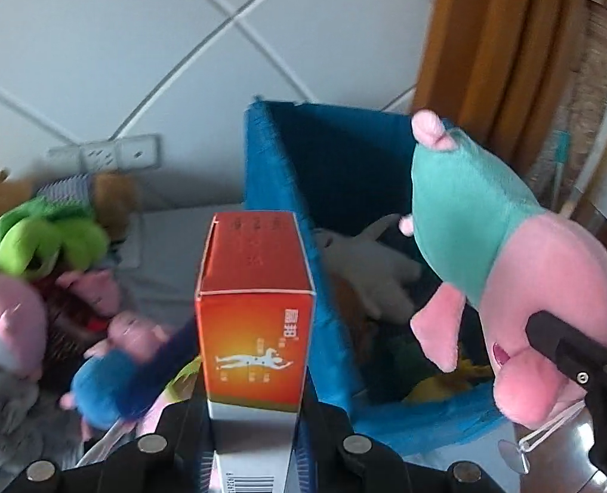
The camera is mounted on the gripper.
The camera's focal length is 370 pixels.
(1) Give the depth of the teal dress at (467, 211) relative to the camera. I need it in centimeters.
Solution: 17.3 cm
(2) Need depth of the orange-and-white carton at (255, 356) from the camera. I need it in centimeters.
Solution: 7.8 cm
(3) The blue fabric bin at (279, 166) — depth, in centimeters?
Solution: 41.7 cm
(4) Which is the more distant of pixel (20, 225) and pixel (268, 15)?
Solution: pixel (268, 15)
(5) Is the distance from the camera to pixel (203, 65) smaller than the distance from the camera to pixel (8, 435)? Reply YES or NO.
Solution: NO
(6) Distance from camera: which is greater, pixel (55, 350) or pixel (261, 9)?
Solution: pixel (261, 9)
